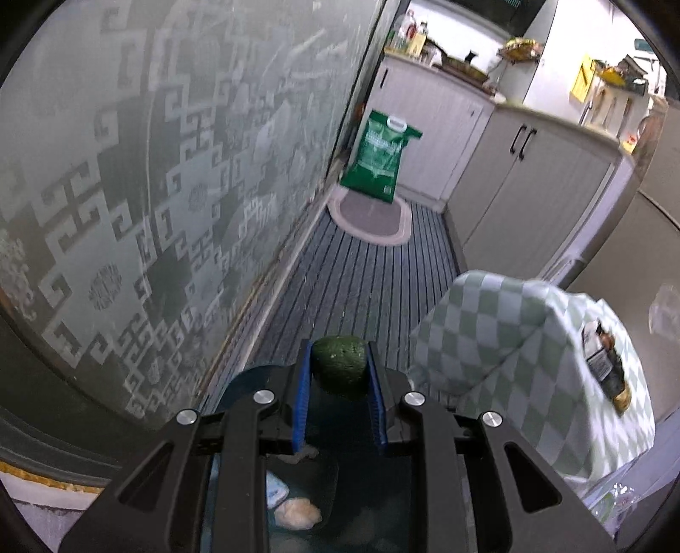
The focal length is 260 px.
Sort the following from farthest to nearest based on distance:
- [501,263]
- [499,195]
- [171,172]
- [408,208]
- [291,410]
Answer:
[408,208]
[499,195]
[501,263]
[171,172]
[291,410]

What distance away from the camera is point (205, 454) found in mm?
60

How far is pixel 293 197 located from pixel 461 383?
1.567ft

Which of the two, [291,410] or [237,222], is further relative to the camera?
[237,222]

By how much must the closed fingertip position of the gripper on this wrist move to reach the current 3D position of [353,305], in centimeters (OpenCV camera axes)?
(4.4, 3.1, 59.6)

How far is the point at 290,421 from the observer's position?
7.3 cm

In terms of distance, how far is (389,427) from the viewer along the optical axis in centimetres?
6.9

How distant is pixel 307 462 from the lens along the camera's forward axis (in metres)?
0.40

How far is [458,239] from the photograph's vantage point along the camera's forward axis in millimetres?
1070

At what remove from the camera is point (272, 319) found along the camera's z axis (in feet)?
2.04

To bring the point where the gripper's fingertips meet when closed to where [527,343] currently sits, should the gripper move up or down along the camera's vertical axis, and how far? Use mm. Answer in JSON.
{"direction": "down", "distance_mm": 23}

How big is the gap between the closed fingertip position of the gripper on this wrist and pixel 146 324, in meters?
0.16

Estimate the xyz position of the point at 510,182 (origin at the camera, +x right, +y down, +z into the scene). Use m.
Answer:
(0.612, -0.353, 0.726)

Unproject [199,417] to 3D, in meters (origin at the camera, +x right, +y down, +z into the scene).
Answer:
(-0.044, 0.043, 0.067)

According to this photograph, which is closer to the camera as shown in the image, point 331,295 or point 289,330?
point 289,330

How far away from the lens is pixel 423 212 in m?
1.31

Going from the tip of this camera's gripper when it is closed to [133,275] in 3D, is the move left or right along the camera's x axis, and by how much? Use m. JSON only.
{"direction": "left", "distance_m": 0.138}

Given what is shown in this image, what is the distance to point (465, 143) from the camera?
1068mm

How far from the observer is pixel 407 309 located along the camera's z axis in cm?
77.8

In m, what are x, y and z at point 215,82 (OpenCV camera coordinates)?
(-0.089, -0.146, 0.133)

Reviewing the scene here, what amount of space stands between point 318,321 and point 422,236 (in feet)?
2.29

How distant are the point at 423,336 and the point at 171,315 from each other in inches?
12.32

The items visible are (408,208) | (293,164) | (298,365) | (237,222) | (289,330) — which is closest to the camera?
(298,365)

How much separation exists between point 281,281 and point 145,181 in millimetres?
522

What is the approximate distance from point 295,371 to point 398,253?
907 millimetres

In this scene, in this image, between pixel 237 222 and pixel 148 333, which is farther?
pixel 237 222

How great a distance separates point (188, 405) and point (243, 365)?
0.605ft
